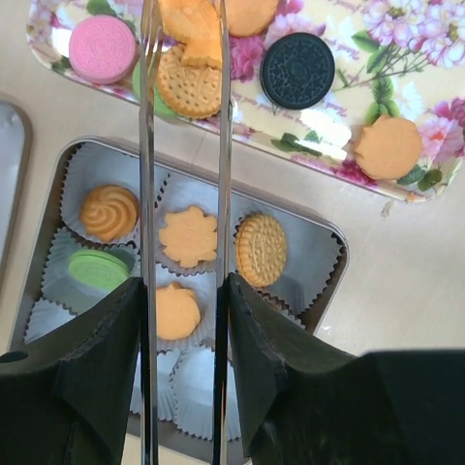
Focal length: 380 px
The floral tray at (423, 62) — left of the gripper or not?
A) No
B) Yes
A
The green cookie at (96, 268) — left of the gripper or not?
A) Yes
B) No
A
The orange cookie at (189, 241) — how far ahead of the fingertips along the approach axis?
A) 22 millimetres
B) 44 millimetres
C) 87 millimetres
C
Determine whether the gripper is lined up with the orange cookie at (189, 241) to a tolerance of 40 millimetres.
A) Yes
B) No
B
